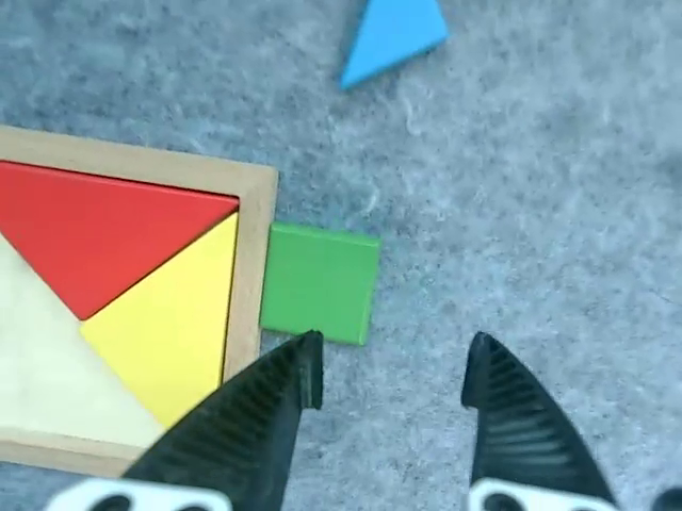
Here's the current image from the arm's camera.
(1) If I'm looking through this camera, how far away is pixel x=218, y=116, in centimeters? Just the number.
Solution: 14.9
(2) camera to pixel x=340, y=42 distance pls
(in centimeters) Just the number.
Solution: 14.3
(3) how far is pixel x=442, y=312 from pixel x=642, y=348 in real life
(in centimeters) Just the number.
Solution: 6.7
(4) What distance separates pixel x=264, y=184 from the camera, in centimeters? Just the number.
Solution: 14.5
